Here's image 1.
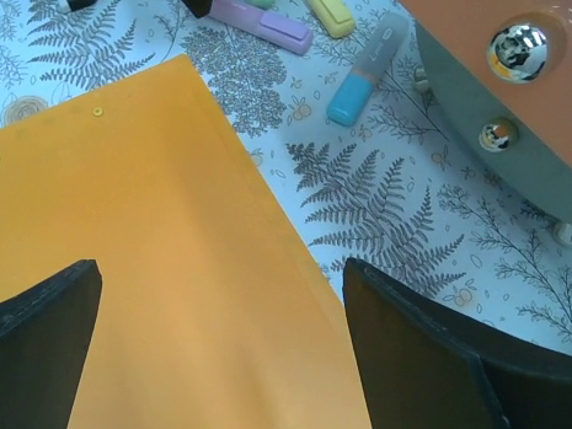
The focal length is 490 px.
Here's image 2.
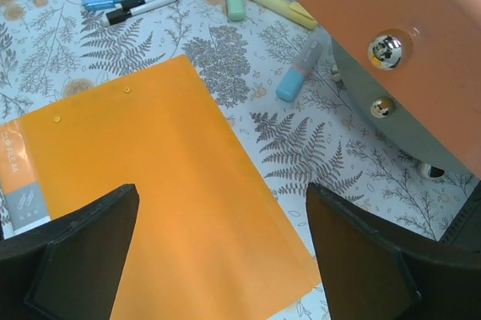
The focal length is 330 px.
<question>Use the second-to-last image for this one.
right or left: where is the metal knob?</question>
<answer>right</answer>
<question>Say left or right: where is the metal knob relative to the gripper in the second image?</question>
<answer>right</answer>
